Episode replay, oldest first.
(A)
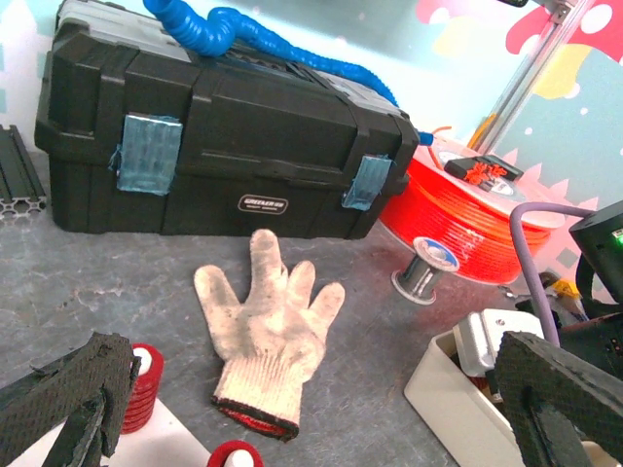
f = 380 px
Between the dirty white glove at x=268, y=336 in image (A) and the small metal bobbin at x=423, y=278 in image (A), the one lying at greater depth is the small metal bobbin.
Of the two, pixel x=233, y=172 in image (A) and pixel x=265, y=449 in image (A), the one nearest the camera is pixel x=265, y=449 in image (A).
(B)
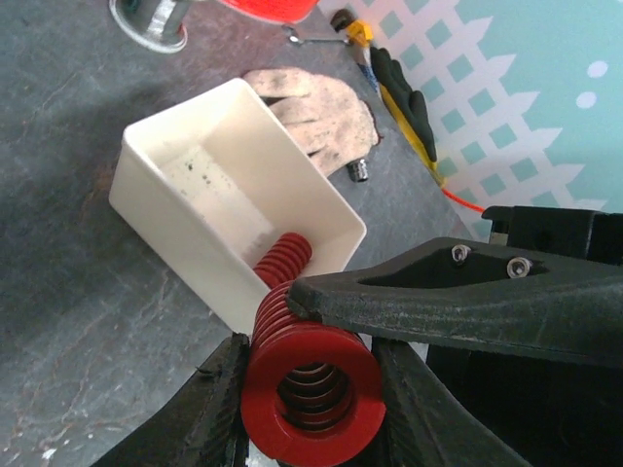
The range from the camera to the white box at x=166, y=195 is 204 mm.
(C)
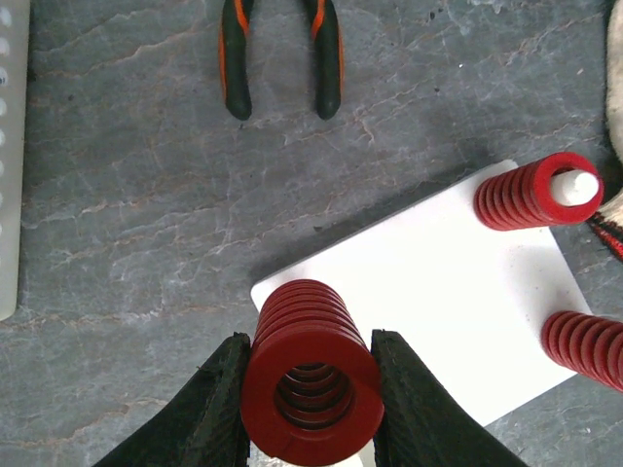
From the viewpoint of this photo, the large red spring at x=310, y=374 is 105 mm away.
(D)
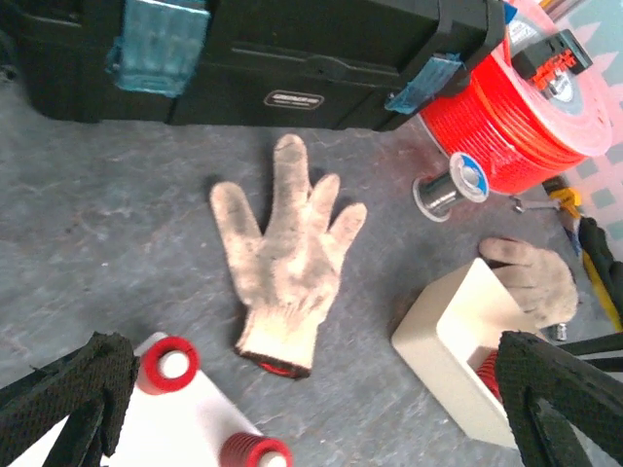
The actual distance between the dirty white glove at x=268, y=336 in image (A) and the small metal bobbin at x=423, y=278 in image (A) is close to 242 mm.
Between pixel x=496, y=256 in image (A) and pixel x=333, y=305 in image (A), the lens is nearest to pixel x=333, y=305 in image (A).
